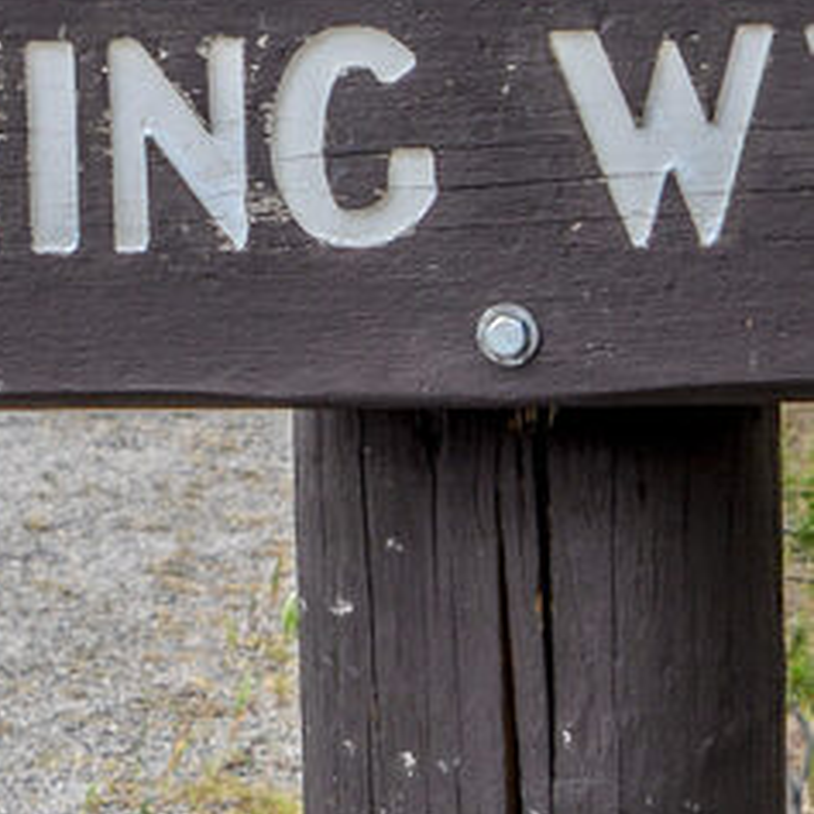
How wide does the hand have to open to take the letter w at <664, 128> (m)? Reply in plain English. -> The letter w at <664, 128> is approximately 0.086 m in width.
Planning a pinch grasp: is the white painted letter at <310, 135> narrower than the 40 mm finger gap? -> No
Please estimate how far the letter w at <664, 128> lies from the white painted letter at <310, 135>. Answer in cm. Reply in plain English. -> As the crow flies, the letter w at <664, 128> to the white painted letter at <310, 135> is 13.3 cm.
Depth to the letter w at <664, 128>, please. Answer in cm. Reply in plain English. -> From the viewpoint of this photo, the letter w at <664, 128> is 117.1 cm away.
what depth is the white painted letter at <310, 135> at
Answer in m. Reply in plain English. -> The white painted letter at <310, 135> sits 1.177 m from the camera.
